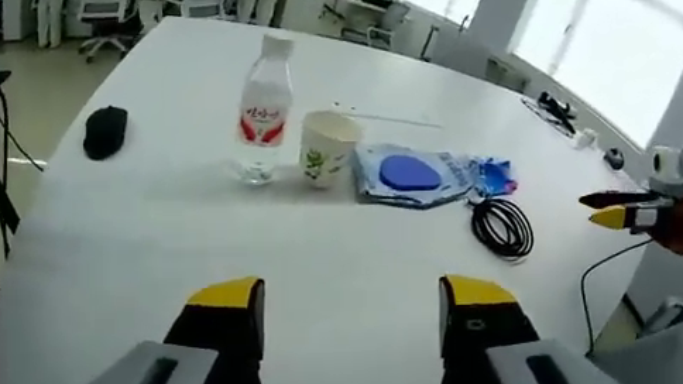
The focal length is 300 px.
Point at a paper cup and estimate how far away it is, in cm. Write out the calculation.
Position in the image: (332, 134)
Endpoints: (326, 186), (333, 112)
Apparent size = √((333 - 326)² + (186 - 112)²) = 74 px
Real size ≈ 9.4 cm
Depth = focal length · real size / apparent size = 300 · 9.4 / 74 = 38.1 cm
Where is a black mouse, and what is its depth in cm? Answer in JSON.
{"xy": [106, 124], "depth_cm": 28.5}
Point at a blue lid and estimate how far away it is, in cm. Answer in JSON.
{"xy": [404, 172], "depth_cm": 44.8}
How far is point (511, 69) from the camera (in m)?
2.265
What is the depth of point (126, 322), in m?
0.159
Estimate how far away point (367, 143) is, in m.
0.512
